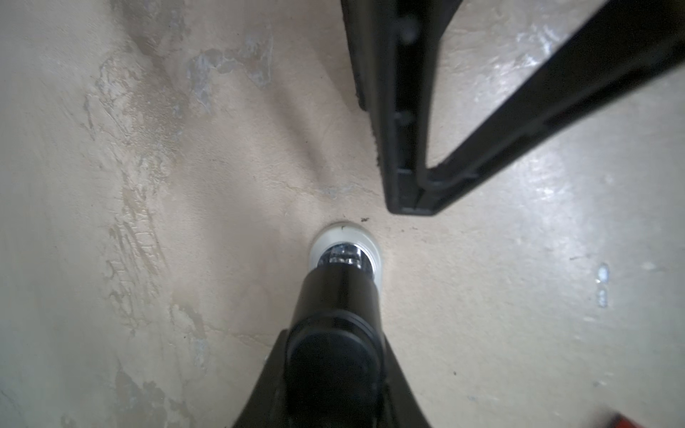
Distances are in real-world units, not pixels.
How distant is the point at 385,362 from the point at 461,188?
4.8 cm

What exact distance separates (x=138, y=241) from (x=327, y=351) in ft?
0.541

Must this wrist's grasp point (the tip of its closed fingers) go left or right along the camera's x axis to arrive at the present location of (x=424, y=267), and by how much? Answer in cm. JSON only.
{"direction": "right", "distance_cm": 4.8}

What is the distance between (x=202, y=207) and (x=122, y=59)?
0.106 metres

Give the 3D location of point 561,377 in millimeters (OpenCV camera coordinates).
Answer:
(103, 71, 106)

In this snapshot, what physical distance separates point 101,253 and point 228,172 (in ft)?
0.401

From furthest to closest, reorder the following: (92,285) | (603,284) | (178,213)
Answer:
(92,285) → (178,213) → (603,284)

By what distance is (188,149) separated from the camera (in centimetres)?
14.7

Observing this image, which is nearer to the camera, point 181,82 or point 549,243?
point 549,243

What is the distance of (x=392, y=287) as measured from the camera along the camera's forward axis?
0.399 ft

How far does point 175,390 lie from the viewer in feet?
0.542

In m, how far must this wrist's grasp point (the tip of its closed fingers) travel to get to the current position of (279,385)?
0.038

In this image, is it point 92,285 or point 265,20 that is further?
point 92,285

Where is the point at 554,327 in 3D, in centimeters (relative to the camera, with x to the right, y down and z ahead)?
(10.0, 5.0, 10.5)

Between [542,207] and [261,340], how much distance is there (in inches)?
6.21

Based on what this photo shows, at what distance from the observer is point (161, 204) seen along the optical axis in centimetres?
15.6

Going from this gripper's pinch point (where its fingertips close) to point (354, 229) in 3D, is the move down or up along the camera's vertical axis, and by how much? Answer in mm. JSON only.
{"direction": "up", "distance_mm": 40}

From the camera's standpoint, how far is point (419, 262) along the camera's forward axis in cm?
11.8

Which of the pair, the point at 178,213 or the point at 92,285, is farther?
the point at 92,285

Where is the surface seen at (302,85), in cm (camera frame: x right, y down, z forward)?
(-1.4, -5.9, 12.6)

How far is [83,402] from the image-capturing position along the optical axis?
0.631 ft

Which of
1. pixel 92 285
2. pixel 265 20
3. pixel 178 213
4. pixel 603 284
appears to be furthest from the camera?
pixel 92 285

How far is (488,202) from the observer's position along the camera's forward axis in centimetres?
10.8

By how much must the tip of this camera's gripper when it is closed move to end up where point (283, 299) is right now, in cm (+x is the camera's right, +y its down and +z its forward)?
(-2.5, -0.1, 4.4)

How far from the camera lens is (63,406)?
199mm

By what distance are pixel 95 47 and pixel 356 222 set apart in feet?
0.670

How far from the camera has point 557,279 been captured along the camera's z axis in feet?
0.340
